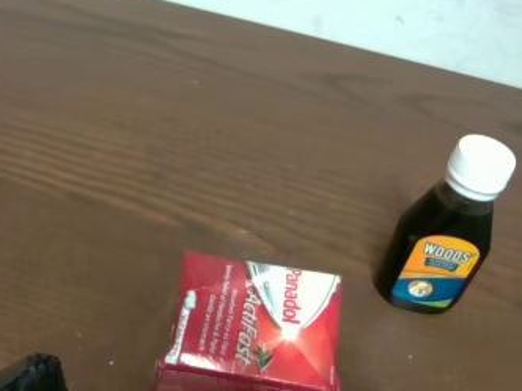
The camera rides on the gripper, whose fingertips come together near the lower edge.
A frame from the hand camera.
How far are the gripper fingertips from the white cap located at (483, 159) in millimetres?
It measures 188 mm.

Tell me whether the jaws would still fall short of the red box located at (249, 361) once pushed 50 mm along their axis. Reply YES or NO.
YES.

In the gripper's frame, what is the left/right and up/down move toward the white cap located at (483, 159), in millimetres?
Move 92 mm right and 21 mm down.

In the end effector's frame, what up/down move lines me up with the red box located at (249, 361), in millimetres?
Go 96 mm down.

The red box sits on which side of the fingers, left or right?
Going by the photo, left.

